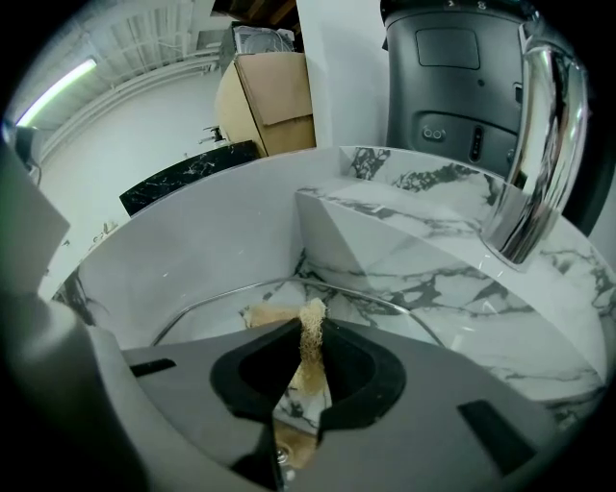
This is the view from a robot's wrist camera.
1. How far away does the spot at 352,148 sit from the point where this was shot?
roughly 0.16 m
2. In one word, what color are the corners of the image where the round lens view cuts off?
Black
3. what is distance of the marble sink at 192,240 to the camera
roughly 0.11 m
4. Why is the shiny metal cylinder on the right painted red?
It isn't red; it has a silvery, mirror-like chrome finish.
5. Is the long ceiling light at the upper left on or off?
Switched on
